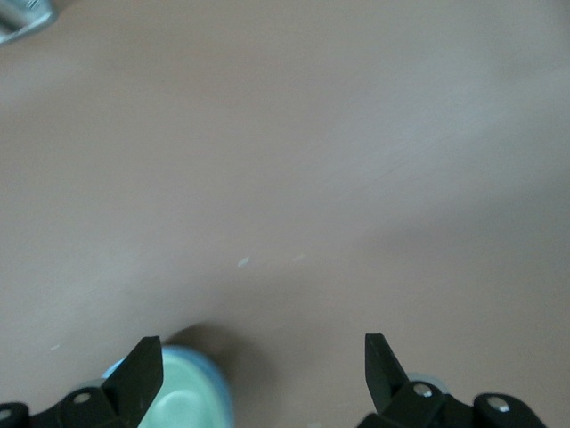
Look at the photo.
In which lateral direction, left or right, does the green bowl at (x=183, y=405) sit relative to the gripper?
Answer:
left
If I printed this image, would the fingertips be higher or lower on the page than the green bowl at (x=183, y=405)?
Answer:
higher
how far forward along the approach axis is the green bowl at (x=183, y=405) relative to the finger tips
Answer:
150 mm
